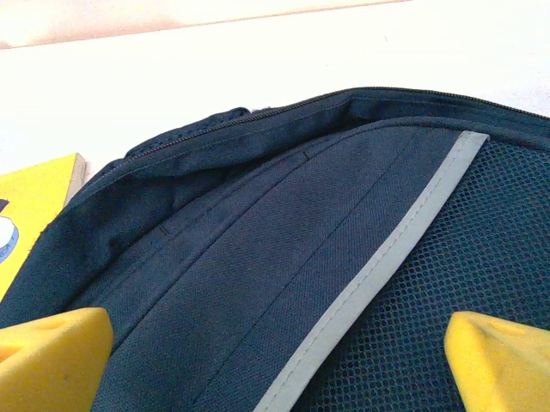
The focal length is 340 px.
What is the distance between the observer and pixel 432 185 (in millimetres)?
139

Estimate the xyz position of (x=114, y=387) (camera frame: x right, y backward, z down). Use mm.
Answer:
(-54, -113, 62)

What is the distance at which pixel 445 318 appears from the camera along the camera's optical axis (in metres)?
0.106

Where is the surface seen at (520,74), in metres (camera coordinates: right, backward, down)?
(0.182, -0.246, -0.097)

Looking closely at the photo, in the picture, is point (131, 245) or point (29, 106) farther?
point (29, 106)

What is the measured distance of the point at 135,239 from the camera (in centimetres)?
16.1

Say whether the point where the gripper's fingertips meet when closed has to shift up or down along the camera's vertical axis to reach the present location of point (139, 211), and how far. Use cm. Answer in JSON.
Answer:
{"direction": "up", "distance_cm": 3.1}

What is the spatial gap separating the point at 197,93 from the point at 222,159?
171 mm

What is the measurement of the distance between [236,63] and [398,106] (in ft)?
0.689

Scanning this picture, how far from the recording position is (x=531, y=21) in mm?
287

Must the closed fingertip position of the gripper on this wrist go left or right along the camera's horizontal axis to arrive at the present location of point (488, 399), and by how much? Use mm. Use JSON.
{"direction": "right", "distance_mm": 48}

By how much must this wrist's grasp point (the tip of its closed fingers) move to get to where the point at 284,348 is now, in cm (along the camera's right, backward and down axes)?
(0.2, -1.7, 1.3)

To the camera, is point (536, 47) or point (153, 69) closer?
point (536, 47)

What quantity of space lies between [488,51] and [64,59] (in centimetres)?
46.9

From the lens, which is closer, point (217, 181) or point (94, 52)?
point (217, 181)

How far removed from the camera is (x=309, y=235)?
0.450 ft

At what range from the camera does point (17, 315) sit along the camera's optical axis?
13.4cm

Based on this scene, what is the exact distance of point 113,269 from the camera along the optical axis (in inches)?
6.04

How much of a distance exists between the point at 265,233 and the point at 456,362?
0.259ft

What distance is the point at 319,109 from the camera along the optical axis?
6.94 inches

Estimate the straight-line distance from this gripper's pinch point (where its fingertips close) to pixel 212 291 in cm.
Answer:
4.1

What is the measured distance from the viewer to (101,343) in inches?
3.56

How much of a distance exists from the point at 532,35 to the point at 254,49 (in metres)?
0.243

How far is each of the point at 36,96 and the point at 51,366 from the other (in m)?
0.404

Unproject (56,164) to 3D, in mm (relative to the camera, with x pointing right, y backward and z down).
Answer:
(-171, -264, -33)

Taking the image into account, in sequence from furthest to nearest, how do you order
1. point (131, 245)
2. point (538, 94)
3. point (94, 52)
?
1. point (94, 52)
2. point (538, 94)
3. point (131, 245)

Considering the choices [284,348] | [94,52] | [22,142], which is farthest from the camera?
[94,52]
